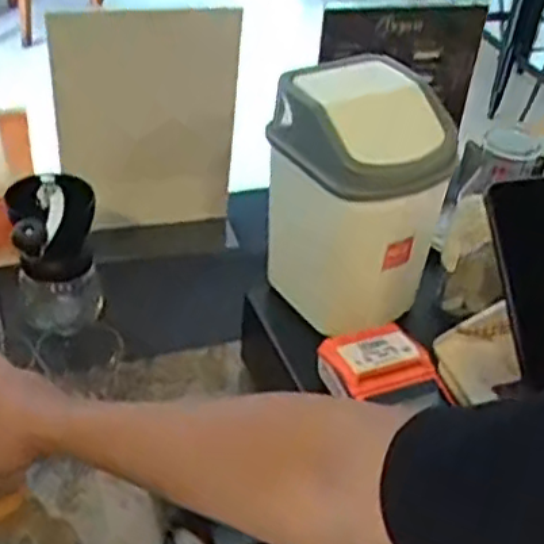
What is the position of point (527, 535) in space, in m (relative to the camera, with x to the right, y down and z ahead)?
(0.092, 0.095, 0.285)

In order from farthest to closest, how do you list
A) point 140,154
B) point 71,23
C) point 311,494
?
point 140,154, point 71,23, point 311,494

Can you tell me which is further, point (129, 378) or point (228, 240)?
point (228, 240)

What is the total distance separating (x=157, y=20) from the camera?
736 mm

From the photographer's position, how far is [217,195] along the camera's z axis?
1.03 meters

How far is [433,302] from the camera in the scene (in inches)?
31.58

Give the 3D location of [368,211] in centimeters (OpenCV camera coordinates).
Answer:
(7.8, -4.9, 65.5)

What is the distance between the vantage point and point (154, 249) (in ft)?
3.51

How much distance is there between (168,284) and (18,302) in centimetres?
17.3

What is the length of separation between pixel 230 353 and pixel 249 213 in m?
0.22

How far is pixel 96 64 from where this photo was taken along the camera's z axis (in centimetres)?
79.5

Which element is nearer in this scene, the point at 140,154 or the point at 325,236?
the point at 325,236

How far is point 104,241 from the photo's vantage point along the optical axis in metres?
1.05

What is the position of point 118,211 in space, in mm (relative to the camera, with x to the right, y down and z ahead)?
(-186, -73, 987)

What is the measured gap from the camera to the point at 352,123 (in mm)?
807

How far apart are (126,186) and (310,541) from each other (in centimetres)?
61.9

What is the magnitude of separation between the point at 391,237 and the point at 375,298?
9.4 cm

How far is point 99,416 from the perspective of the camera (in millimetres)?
497

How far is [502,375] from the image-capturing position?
27.84 inches

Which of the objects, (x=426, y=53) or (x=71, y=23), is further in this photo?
(x=426, y=53)

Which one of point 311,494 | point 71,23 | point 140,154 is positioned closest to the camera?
point 311,494

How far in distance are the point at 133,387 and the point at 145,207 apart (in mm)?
238

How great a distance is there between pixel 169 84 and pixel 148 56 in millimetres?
42
